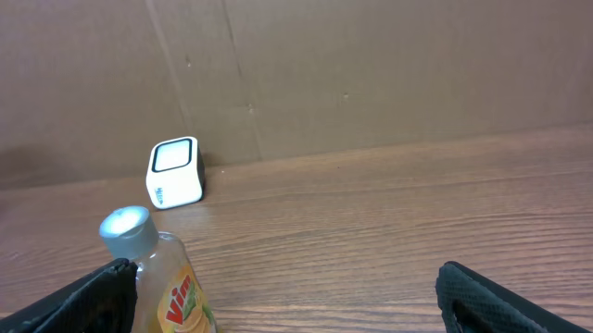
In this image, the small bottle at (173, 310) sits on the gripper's left.
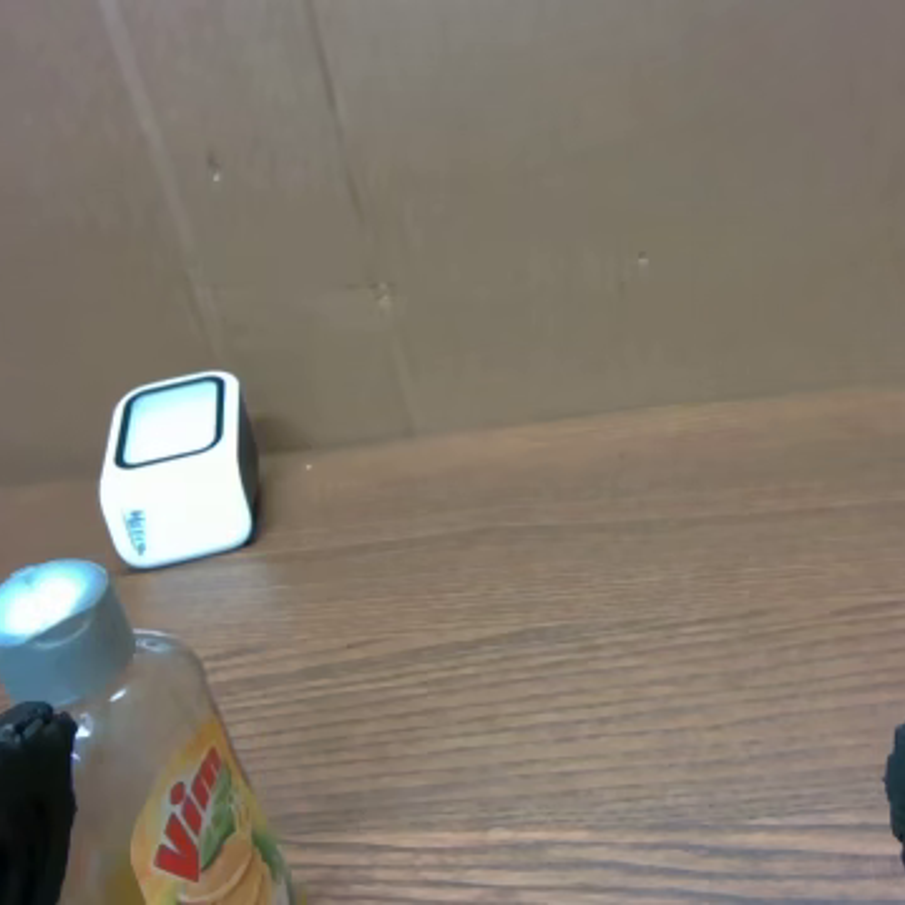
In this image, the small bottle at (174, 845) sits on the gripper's left.
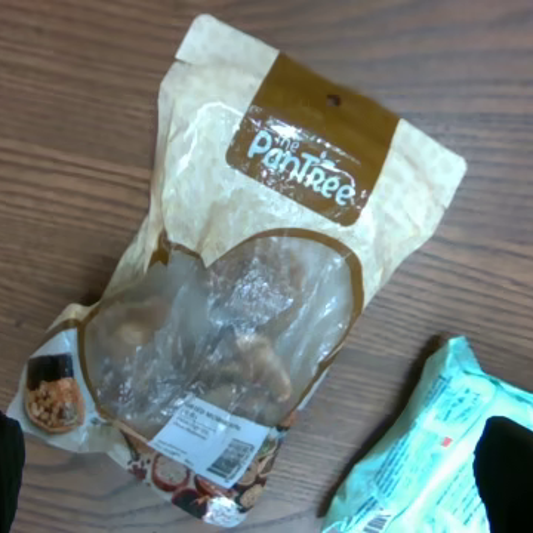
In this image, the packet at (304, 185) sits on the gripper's right.
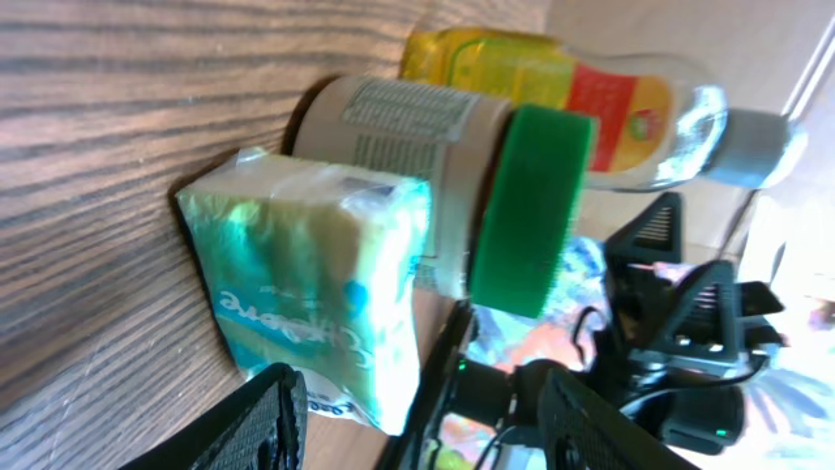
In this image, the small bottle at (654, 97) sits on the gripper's right.
